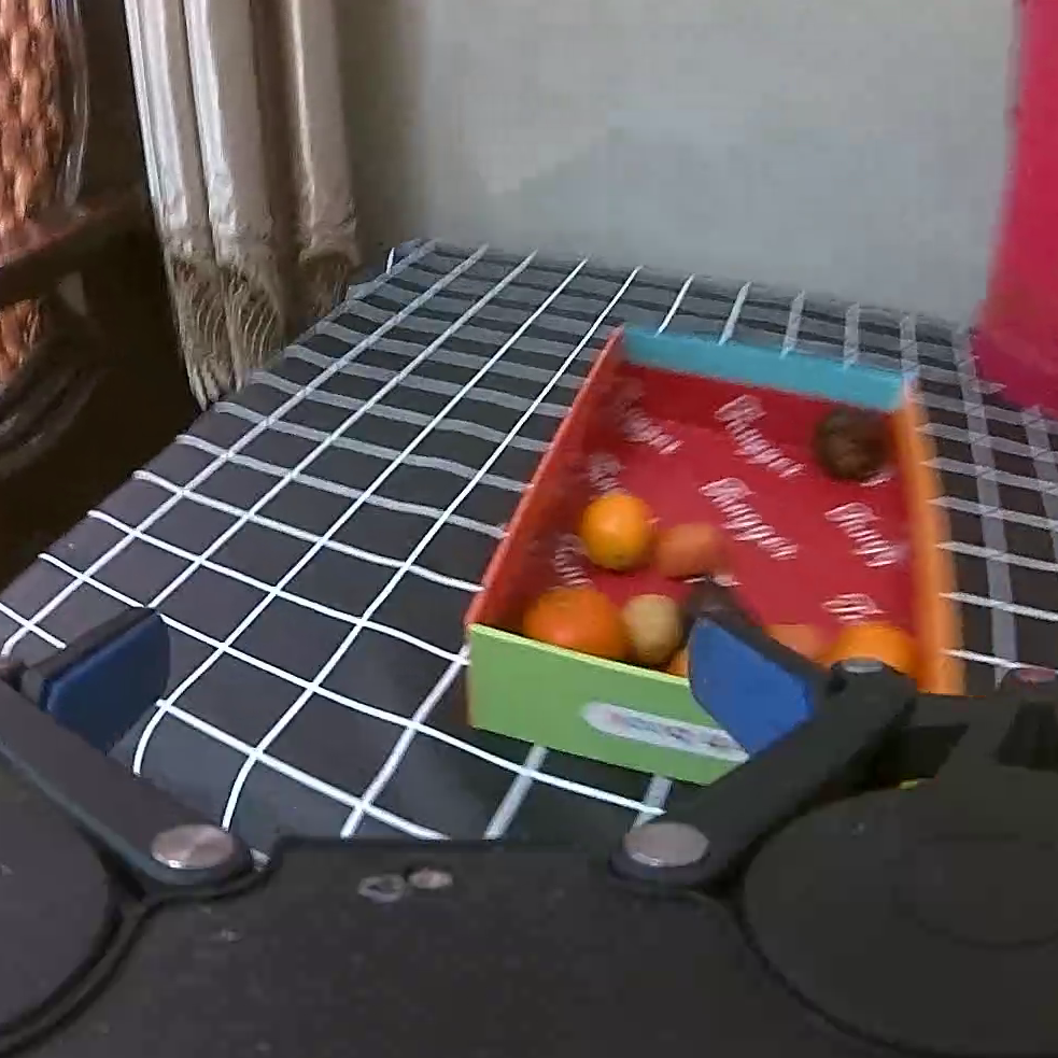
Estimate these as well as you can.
[request] With the gripper opened to 5.4 cm, will the small round orange fruit located at (x=616, y=530) fit between the fingers?
[reply] yes
[request] Along the viewing direction, how far away is the small round orange fruit located at (x=616, y=530)? Roughly is fine.
[reply] 34 cm from the camera.
